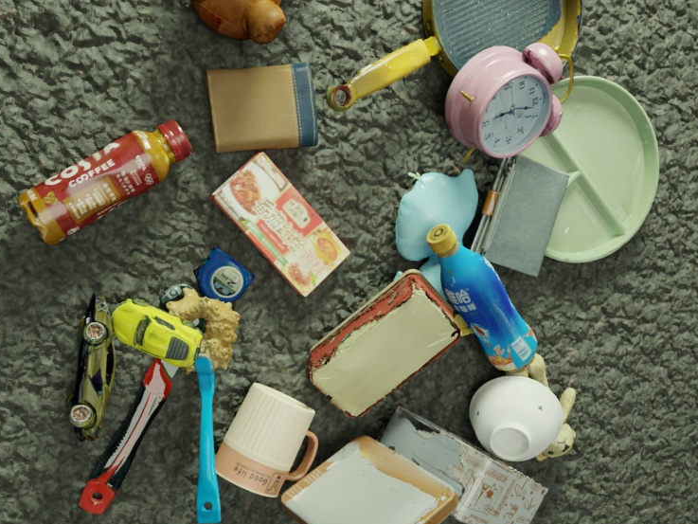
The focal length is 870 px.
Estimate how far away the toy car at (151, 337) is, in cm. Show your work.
Edge pixels: (112, 313), (198, 351)
Physical size ≈ 9.7 cm
Size in the image = √((198 − 112)² + (351 − 313)²) = 94 px
Depth = focal length × physical size ÷ size in the image = 870 × 9.7 ÷ 94 = 89.8 cm
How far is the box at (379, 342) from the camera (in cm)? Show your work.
Edge pixels: (320, 391), (441, 296)
Physical size ≈ 17.5 cm
Size in the image = √((441 − 320)² + (391 − 296)²) = 154 px
Depth = focal length × physical size ÷ size in the image = 870 × 17.5 ÷ 154 = 98.9 cm
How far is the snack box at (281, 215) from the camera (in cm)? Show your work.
Edge pixels: (234, 173), (328, 276)
Physical size ≈ 15.5 cm
Size in the image = √((328 − 234)² + (276 − 173)²) = 139 px
Depth = focal length × physical size ÷ size in the image = 870 × 15.5 ÷ 139 = 97.0 cm
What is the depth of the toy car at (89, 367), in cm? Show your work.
Edge pixels: (102, 297), (81, 441)
Physical size ≈ 15.1 cm
Size in the image = √((102 − 81)² + (441 − 297)²) = 146 px
Depth = focal length × physical size ÷ size in the image = 870 × 15.1 ÷ 146 = 90.0 cm
